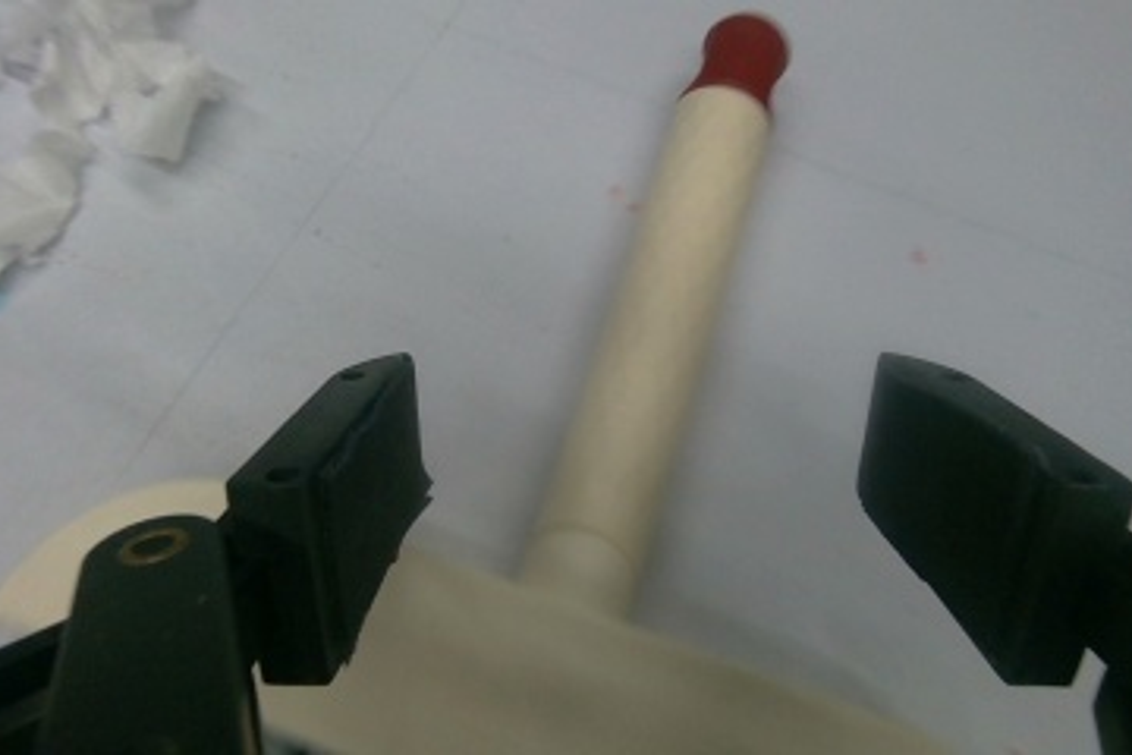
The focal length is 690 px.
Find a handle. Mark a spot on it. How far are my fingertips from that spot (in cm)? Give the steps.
Where the fingertips would meet: at (640, 417), depth: about 11.2 cm
Handle: at (586, 558), depth: about 12.2 cm
Forward = object depth - fingertip depth = 12.2 - 11.2 = 1.0 cm
Right of the fingertips: about -0.9 cm
Down from the fingertips: about 2.6 cm
Straight-line distance = sqrt(forward^2 + right^2 + down^2) = sqrt(1.0^2 + (-0.9)^2 + 2.6^2) = 2.9 cm
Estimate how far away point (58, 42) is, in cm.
16.6
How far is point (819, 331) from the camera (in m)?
0.154
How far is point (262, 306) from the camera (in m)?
0.144
